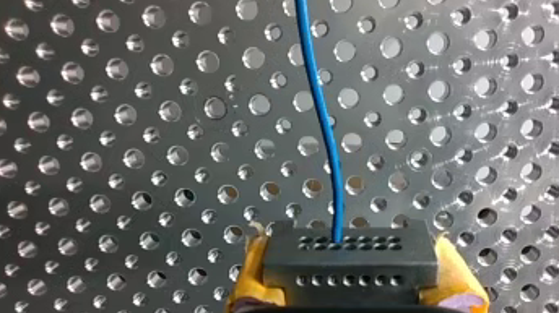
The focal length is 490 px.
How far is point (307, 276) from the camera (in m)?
0.118
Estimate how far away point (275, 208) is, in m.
0.230
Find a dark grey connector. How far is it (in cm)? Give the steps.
Location: (350, 248)
Edge pixels: (264, 263), (436, 263)
Apparent span = 436 - 264 = 172 px
Physical span ≈ 4.1 cm
Depth = focal length · physical span / apparent span = 490 · 4.1 / 172 = 11.7 cm
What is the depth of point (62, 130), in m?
0.222
